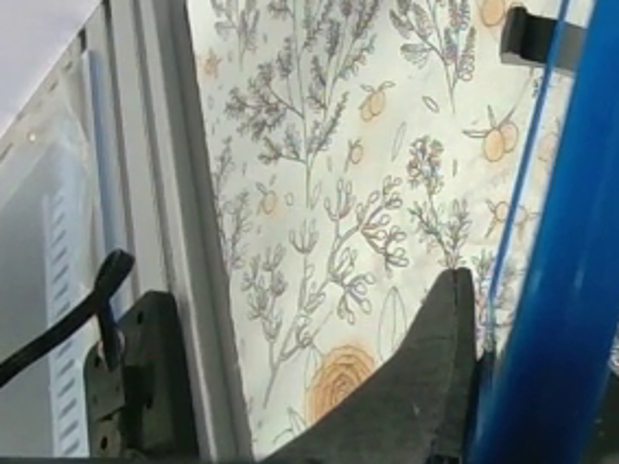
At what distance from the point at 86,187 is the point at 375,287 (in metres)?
0.248

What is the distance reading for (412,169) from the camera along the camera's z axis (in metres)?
0.325

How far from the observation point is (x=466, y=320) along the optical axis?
117 millimetres

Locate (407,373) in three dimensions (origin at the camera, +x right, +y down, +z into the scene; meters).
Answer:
(0.011, 0.015, 0.101)

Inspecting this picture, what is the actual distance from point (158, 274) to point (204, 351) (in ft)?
0.186

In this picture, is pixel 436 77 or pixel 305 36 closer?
pixel 436 77

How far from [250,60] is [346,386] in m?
0.164

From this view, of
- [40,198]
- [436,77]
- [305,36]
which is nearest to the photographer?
[436,77]

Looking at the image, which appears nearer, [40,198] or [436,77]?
[436,77]

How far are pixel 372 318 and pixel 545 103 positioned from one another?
0.317 ft

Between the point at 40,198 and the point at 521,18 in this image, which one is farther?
the point at 40,198

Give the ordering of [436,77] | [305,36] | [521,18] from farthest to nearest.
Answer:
[305,36] → [436,77] → [521,18]

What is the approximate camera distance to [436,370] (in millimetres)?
100

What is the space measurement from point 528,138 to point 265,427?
0.153 meters

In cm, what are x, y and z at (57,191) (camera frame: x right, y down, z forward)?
(-13.5, -2.3, 56.1)

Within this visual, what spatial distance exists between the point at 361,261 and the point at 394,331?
3.2 cm

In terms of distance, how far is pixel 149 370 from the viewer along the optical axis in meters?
0.426

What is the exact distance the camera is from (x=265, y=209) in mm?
395

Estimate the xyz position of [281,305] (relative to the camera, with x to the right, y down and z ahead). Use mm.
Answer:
(-9, 28, 373)

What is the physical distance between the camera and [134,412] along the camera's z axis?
1.396 feet

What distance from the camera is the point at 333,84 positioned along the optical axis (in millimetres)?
373

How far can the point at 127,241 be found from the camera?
0.483 metres

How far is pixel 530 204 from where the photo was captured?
0.278 meters
